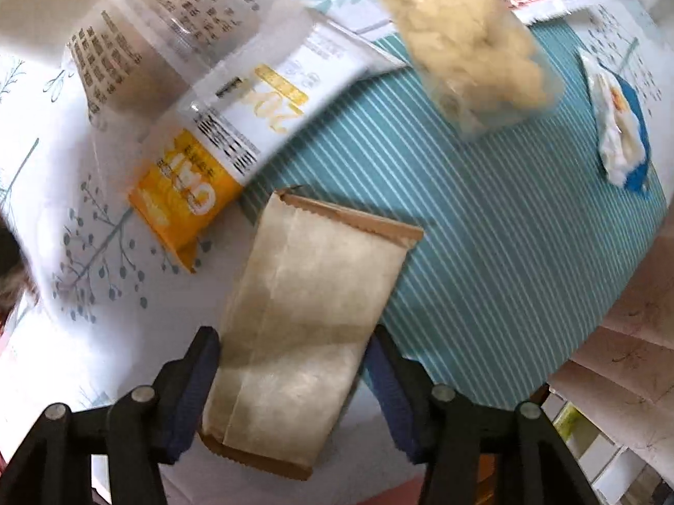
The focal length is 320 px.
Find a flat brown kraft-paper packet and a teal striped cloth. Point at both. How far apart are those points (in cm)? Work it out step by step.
Flat brown kraft-paper packet: pixel (306, 333), depth: about 9.7 cm
Teal striped cloth: pixel (497, 215), depth: about 9.9 cm
Gap in the image plane: about 8.2 cm
Depth gap = 9.9 - 9.7 = 0.2 cm
Total distance = sqrt(gap in the image plane^2 + depth gap^2) = sqrt(8.2^2 + 0.2^2) = 8.2 cm
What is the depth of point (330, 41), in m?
0.086
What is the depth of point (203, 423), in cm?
10.6
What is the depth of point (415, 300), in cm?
10.5
